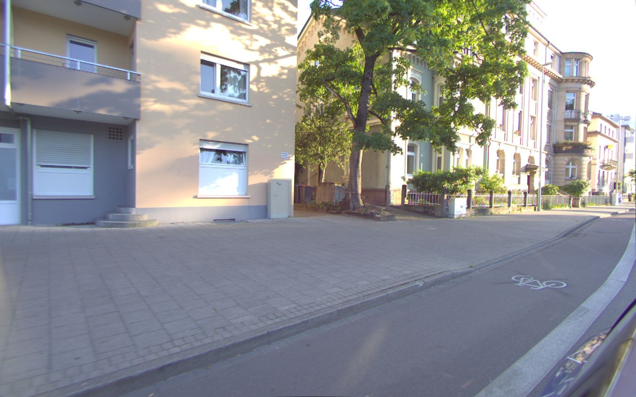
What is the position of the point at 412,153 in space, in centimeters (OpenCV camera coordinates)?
(617, -248, 2053)

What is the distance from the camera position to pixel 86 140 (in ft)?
33.0

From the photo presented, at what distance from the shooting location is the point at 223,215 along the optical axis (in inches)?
444

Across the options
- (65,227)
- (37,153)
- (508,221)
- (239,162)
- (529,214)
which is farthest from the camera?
(529,214)

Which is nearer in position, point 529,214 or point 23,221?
point 23,221

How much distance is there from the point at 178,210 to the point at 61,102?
4.01m

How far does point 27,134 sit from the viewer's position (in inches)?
358

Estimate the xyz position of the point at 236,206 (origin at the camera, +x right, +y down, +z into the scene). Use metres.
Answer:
(-2.73, 0.39, 11.55)

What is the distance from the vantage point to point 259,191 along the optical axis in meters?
12.1

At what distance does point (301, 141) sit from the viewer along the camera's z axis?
1694 cm

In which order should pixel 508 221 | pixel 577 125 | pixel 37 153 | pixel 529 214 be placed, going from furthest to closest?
pixel 577 125
pixel 529 214
pixel 508 221
pixel 37 153

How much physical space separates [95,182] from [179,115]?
3.25m

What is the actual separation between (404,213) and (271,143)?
739 cm

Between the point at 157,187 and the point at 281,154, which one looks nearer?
the point at 157,187

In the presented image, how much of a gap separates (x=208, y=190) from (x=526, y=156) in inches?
1231

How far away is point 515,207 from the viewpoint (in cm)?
2078

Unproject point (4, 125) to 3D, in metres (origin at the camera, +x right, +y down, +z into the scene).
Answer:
(-8.47, -1.82, 9.00)

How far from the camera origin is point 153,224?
952 centimetres

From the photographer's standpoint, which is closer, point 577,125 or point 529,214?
point 529,214

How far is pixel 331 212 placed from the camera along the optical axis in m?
15.3

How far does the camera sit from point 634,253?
28.0 ft

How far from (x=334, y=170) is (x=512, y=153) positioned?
17.9 metres

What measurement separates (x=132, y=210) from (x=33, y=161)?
9.86ft
